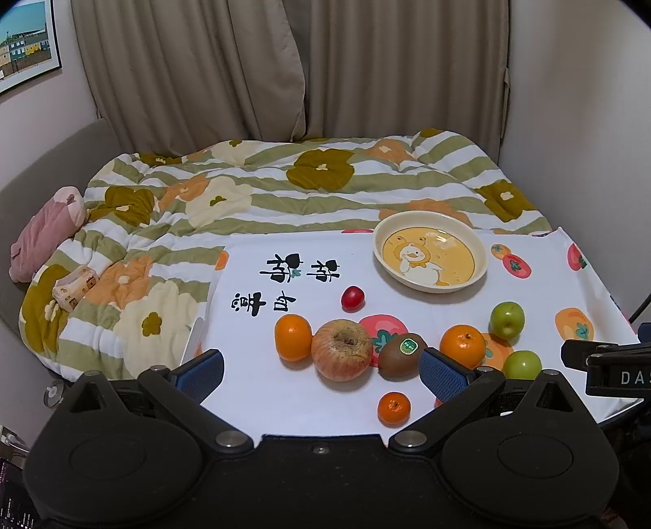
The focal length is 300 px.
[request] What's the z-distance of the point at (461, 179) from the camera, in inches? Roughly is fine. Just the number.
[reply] 42
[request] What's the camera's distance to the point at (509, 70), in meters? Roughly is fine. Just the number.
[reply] 1.00
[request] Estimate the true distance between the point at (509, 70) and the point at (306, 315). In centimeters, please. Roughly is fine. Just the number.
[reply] 155
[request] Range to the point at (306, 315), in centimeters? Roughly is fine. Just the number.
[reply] 43
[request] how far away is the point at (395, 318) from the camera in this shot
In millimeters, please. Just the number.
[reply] 415
